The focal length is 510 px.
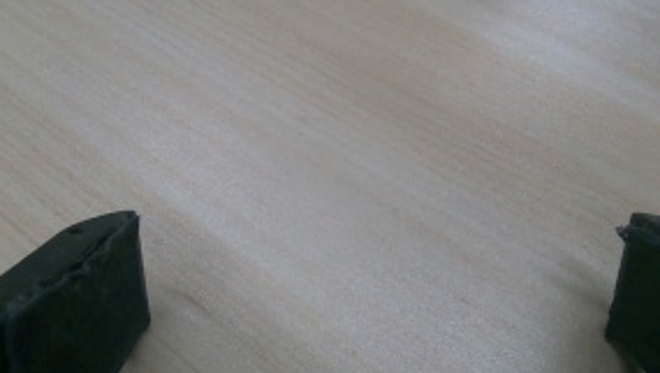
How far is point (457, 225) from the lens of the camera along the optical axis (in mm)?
108

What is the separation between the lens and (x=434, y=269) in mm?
104

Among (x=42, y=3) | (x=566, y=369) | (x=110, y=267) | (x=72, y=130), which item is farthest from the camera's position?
(x=42, y=3)

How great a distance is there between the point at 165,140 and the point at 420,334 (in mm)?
72

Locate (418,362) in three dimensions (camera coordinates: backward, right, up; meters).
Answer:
(-0.095, 0.017, -0.034)

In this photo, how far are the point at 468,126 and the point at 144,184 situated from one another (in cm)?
7.6

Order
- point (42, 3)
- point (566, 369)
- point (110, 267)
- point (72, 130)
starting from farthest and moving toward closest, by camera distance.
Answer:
point (42, 3) > point (72, 130) > point (566, 369) > point (110, 267)

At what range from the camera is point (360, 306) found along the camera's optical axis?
0.100m

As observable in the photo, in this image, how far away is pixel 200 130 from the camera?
12.0 cm

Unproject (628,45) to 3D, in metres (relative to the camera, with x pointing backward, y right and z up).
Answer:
(-0.132, 0.079, 0.037)

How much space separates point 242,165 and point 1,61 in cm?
7.2

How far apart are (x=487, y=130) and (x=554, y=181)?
0.063 feet

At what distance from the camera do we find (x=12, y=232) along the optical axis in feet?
0.353

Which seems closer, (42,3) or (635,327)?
(635,327)

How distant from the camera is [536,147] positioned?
0.387 ft

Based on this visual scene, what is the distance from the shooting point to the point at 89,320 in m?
0.067

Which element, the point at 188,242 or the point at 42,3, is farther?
the point at 42,3

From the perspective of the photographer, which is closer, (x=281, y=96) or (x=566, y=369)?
(x=566, y=369)

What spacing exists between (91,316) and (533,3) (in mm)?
133

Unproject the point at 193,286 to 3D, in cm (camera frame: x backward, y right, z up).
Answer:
(-10.2, -2.8, -2.0)

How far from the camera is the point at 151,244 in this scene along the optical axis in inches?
4.18

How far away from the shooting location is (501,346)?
96 mm

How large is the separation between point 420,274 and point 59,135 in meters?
0.090
